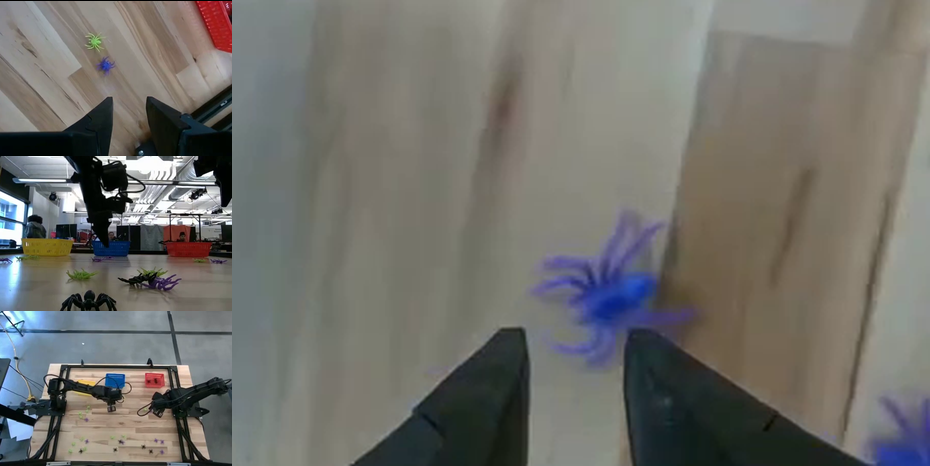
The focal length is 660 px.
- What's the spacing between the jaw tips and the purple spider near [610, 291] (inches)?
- Roughly 1.4 inches
